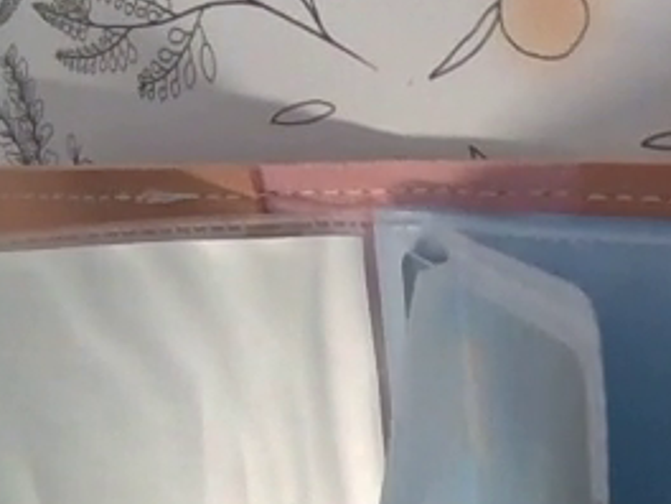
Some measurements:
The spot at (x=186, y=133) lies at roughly 0.15 meters from the camera.
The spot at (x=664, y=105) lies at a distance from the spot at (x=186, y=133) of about 0.07 meters.
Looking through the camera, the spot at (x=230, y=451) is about 0.14 meters away.
